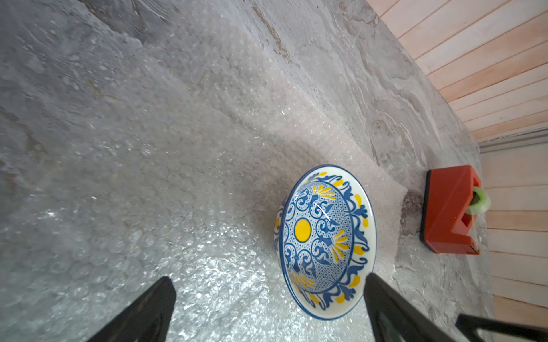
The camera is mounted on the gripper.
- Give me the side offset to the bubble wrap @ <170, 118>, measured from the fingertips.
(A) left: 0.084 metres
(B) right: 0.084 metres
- (A) left: 0.084 metres
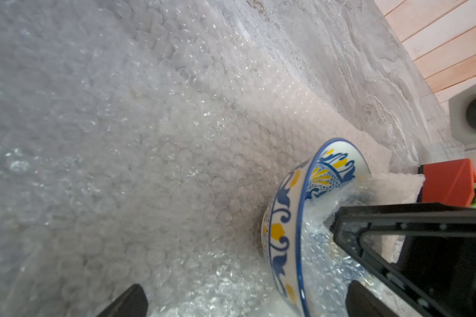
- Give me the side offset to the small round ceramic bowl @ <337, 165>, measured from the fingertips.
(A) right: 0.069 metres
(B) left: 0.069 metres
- (A) right: 0.069 metres
